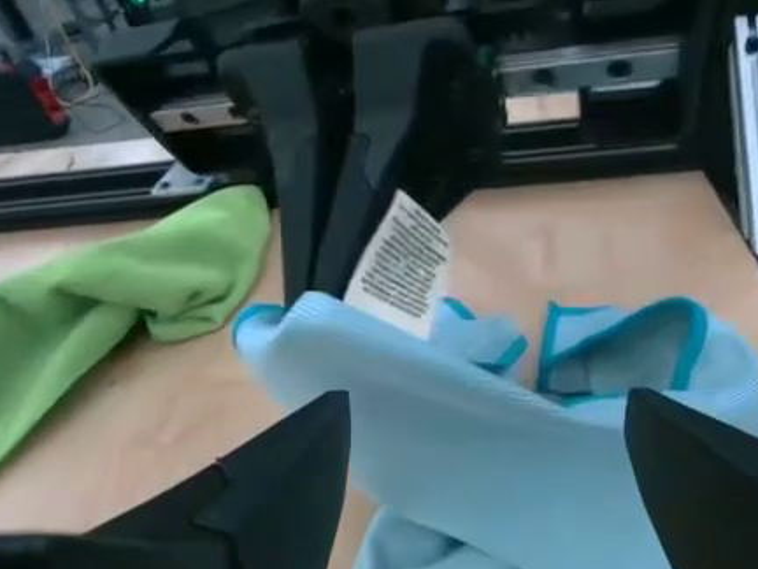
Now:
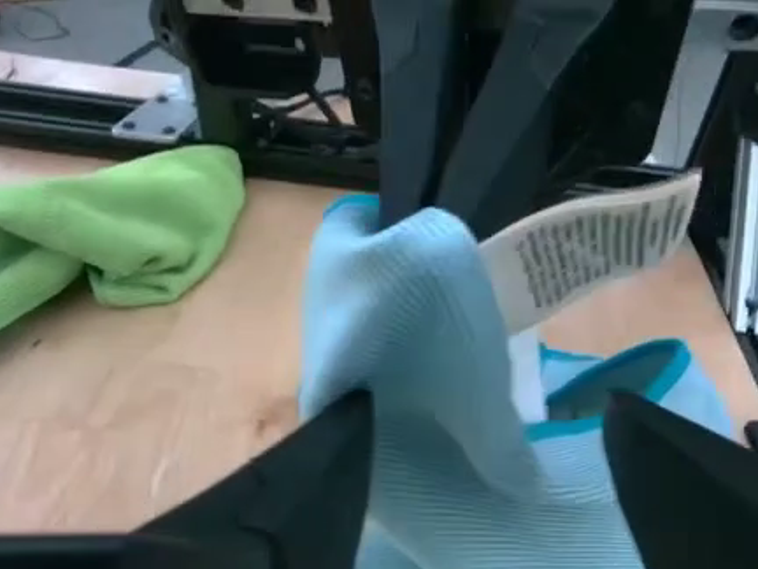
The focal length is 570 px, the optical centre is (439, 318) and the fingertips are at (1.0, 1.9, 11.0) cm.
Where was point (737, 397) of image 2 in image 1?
out of view
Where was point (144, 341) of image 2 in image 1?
[198, 366]
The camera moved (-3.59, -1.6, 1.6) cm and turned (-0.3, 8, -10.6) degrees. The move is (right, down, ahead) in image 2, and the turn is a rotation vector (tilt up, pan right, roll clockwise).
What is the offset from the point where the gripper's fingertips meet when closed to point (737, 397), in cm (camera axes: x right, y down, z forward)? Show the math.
Match in image 1: out of view, so can't triangulate
Depth ≈ 30.9 cm
Right of the camera = (x - centre x) · depth / focal length = (737 - 439) · 30.9 / 570 = 16.2 cm
Down from the camera = (y - centre y) · depth / focal length = (397 - 318) · 30.9 / 570 = 4.3 cm
From the fingertips = (right, down, depth) - fingertips = (16.2, 4.3, 30.9) - (1.0, 1.9, 11.0) = (15.2, 2.4, 19.9) cm
Is that point where the fingertips would close? no
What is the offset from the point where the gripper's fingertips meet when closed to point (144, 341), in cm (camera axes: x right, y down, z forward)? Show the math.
Match in image 1: (198, 366)
Lens distortion: small
With the camera's turn undone = (198, 366) rotated by (0.3, -8, 10.6) degrees = (93, 310)
Parallax in x = 93 - 144 = -51 px
Pixels from centre = 93 - 439 = -346 px
Depth = (focal length · move right - pixels from centre · move ahead) / parallax = (570 · (-3.59) - (-346) · 1.6) / (-51) = (-2046.3 - (-553.6)) / (-51) = -1492.7 / (-51) = 29.3 cm
Right of the camera = (x - centre x) · depth / focal length = (144 - 439) · 29.3 / 570 = -15.2 cm
Down from the camera = (y - centre y) · depth / focal length = (341 - 318) · 29.3 / 570 = 1.2 cm
From the fingertips = (right, down, depth) - fingertips = (-15.2, 1.2, 29.3) - (1.0, 1.9, 11.0) = (-16.2, -0.7, 18.3) cm
Is that point where the fingertips would close? no
